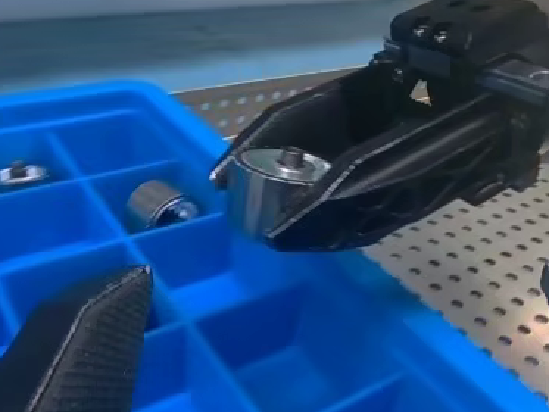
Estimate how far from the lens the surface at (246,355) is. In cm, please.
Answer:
23.1 centimeters
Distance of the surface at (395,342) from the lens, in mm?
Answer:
201 millimeters
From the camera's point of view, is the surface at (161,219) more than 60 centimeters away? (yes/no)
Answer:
no
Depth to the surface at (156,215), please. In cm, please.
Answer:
28.6 centimeters
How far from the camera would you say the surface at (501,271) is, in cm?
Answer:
32.3 centimeters
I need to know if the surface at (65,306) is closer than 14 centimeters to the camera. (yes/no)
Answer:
yes
